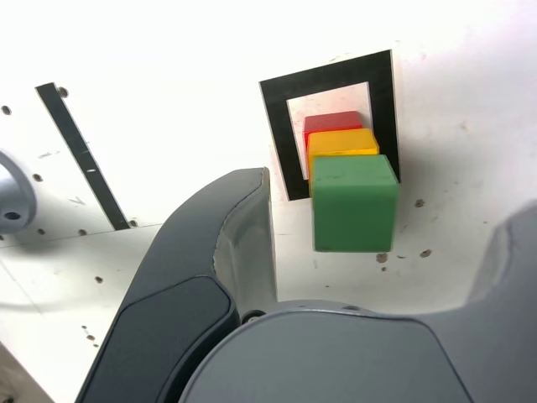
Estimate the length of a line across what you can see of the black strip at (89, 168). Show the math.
Real size ≈ 14.8 cm
Opposite edges: (44, 85), (121, 228)
Size in the image = √((121 - 44)² + (228 - 85)²) = 162 px
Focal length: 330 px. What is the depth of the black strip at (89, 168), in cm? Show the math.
Distance = focal length × real size / size in the image = 330 × 14.8 / 162 = 30.1 cm
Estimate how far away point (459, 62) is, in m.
0.227
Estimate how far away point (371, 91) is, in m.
0.244
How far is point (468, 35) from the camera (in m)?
0.219
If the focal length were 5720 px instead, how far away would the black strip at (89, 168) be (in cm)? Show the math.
Distance = focal length × real size / size in the image = 5720 × 14.8 / 162 = 522.6 cm
